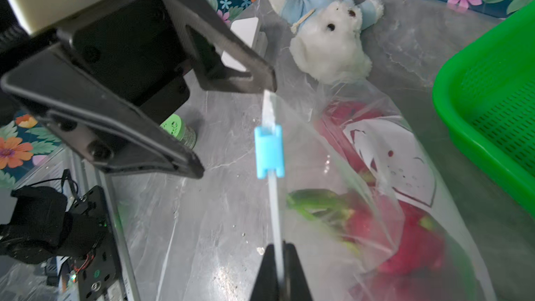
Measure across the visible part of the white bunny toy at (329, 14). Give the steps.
True size ≈ 20.1 cm
Opposite edges: (270, 4), (374, 23)
Size in pixels = sqrt((374 - 270)^2 + (23 - 4)^2) = 106 px
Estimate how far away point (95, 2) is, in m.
0.121
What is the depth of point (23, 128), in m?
0.567
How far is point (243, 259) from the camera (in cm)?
34.4
